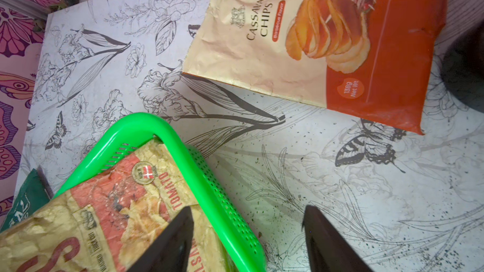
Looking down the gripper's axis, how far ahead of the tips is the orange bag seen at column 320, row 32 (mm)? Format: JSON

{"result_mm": 178}

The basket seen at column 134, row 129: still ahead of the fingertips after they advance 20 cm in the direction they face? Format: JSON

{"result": false}

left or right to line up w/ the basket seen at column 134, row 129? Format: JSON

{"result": "left"}

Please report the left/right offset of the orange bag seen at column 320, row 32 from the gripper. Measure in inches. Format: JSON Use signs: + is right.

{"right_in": 3.4}

